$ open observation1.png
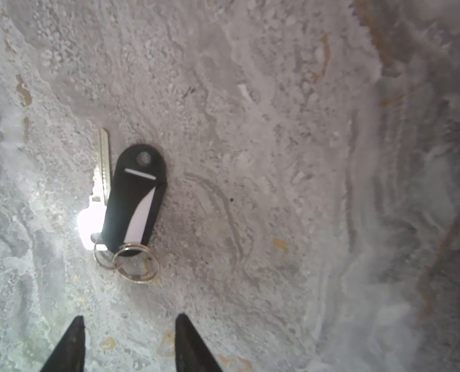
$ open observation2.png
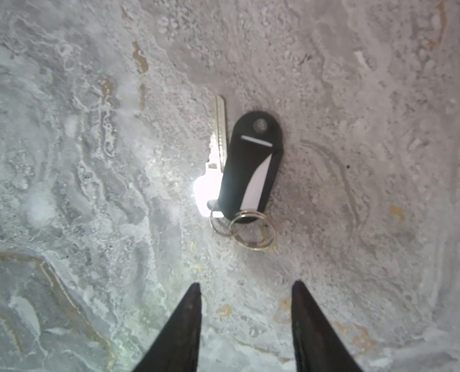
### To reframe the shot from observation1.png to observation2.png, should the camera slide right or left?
Left

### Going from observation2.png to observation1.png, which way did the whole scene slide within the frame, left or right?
Left

